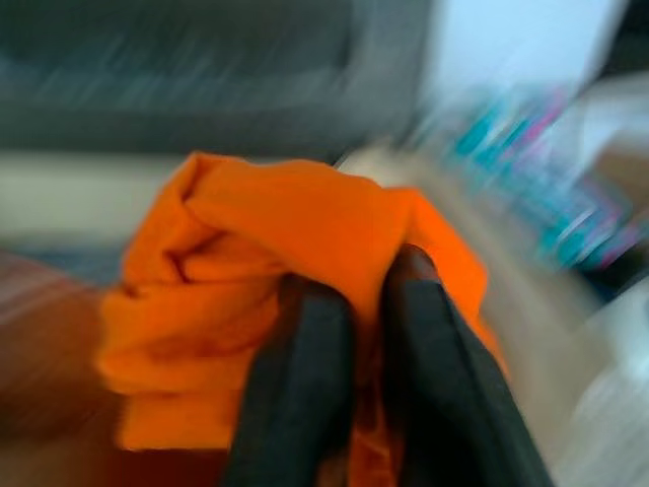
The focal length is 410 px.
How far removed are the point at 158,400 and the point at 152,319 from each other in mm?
20

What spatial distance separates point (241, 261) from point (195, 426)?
39 mm

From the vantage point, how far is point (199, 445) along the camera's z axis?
9.1 centimetres

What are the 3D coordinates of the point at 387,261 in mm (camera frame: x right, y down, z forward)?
(11, 4, 72)

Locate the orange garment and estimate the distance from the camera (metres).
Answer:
(265, 233), 0.081 metres

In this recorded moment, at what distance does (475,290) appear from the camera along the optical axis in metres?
0.109

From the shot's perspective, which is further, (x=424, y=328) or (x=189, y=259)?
(x=189, y=259)

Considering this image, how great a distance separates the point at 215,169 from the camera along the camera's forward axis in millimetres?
105

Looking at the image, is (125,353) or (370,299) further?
(125,353)

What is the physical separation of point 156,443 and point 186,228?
0.161ft

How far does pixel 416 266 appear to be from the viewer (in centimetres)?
7.1

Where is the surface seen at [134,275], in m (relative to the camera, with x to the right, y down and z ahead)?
(-0.048, 0.009, 0.103)

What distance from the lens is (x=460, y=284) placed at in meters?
0.104

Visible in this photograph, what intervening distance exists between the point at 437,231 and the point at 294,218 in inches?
1.56

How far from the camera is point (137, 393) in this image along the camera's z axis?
0.098 metres

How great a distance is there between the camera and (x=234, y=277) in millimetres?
93

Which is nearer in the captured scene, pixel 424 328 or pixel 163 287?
pixel 424 328

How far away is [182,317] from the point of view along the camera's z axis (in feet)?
0.311
